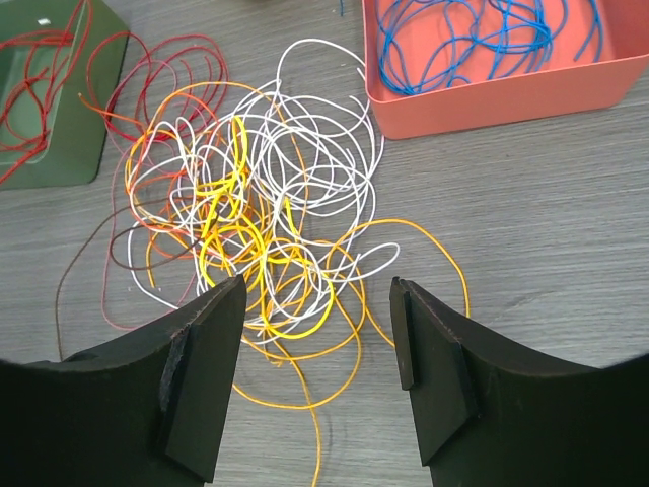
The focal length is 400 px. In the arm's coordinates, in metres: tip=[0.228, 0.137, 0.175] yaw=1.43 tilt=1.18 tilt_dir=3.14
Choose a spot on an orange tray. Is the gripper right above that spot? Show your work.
Orange tray: at (566, 86)
Spot straight below the gripper: (391, 325)
Offset right in the picture ≈ 0.130 m
Offset up in the picture ≈ 0.148 m
Picture right, in the arm's axes = (cos(yaw), sin(yaw)) = (cos(1.43), sin(1.43)) = (0.140, 0.990)
Picture up, in the arm's axes = (-sin(yaw), cos(yaw)) = (-0.990, 0.140)
Move = offset right × picture right + offset up × picture up = 0.130 × (0.140, 0.990) + 0.148 × (-0.990, 0.140) = (-0.128, 0.149) m
New position = tip + move = (0.228, 0.137) + (-0.128, 0.149) = (0.100, 0.286) m
Length of the move = √((-0.128)² + 0.149²) = 0.196 m
Lined up (within 0.02 m)? 0.196 ≥ 0.02, so no
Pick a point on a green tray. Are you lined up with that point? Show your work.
Green tray: at (68, 162)
Spot straight below the gripper: (391, 325)
Offset right in the picture ≈ -0.300 m
Offset up in the picture ≈ 0.157 m
Picture right, in the arm's axes = (cos(yaw), sin(yaw)) = (cos(1.43), sin(1.43)) = (0.140, 0.990)
Picture up, in the arm's axes = (-sin(yaw), cos(yaw)) = (-0.990, 0.140)
Move = offset right × picture right + offset up × picture up = -0.300 × (0.140, 0.990) + 0.157 × (-0.990, 0.140) = (-0.197, -0.275) m
New position = tip + move = (0.228, 0.137) + (-0.197, -0.275) = (0.031, -0.138) m
Length of the move = √((-0.197)² + (-0.275)²) = 0.338 m
Lined up (within 0.02 m)? 0.338 ≥ 0.02, so no
